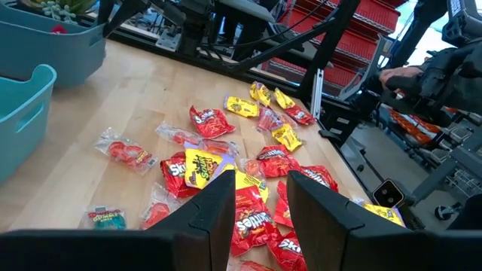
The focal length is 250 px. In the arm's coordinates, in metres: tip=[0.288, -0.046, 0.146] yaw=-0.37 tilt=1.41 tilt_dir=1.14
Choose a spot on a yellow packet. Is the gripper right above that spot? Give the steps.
Yellow packet: at (285, 135)
Going straight down, the gripper lands: below the picture
Offset right in the picture ≈ 0.121 m
Offset up in the picture ≈ 0.331 m
Picture right, in the arm's axes = (cos(yaw), sin(yaw)) = (cos(-0.37), sin(-0.37)) = (0.932, -0.362)
Picture up, in the arm's axes = (-sin(yaw), cos(yaw)) = (0.362, 0.932)
Move = offset right × picture right + offset up × picture up = 0.121 × (0.932, -0.362) + 0.331 × (0.362, 0.932) = (0.233, 0.265) m
Target = tip + move = (0.288, -0.046) + (0.233, 0.265) = (0.521, 0.219) m
Distance to move = √(0.233² + 0.265²) = 0.353 m
Lined up (within 0.02 m)? 0.353 ≥ 0.02, so no
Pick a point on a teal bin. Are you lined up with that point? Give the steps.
Teal bin: at (20, 91)
Going straight down, the gripper lands: below the picture
Offset right in the picture ≈ -0.232 m
Offset up in the picture ≈ 0.166 m
Picture right, in the arm's axes = (cos(yaw), sin(yaw)) = (cos(-0.37), sin(-0.37)) = (0.932, -0.362)
Picture up, in the arm's axes = (-sin(yaw), cos(yaw)) = (0.362, 0.932)
Move = offset right × picture right + offset up × picture up = -0.232 × (0.932, -0.362) + 0.166 × (0.362, 0.932) = (-0.156, 0.239) m
Target = tip + move = (0.288, -0.046) + (-0.156, 0.239) = (0.132, 0.193) m
Distance to move = √((-0.156)² + 0.239²) = 0.285 m
Lined up (within 0.02 m)? 0.285 ≥ 0.02, so no
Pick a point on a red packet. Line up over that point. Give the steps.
Red packet: at (209, 120)
Going straight down, the gripper lands: below the picture
Offset right in the picture ≈ -0.026 m
Offset up in the picture ≈ 0.301 m
Picture right, in the arm's axes = (cos(yaw), sin(yaw)) = (cos(-0.37), sin(-0.37)) = (0.932, -0.362)
Picture up, in the arm's axes = (-sin(yaw), cos(yaw)) = (0.362, 0.932)
Move = offset right × picture right + offset up × picture up = -0.026 × (0.932, -0.362) + 0.301 × (0.362, 0.932) = (0.085, 0.290) m
Target = tip + move = (0.288, -0.046) + (0.085, 0.290) = (0.373, 0.244) m
Distance to move = √(0.085² + 0.290²) = 0.302 m
Lined up to begin with (within 0.02 m)? 0.302 ≥ 0.02, so no
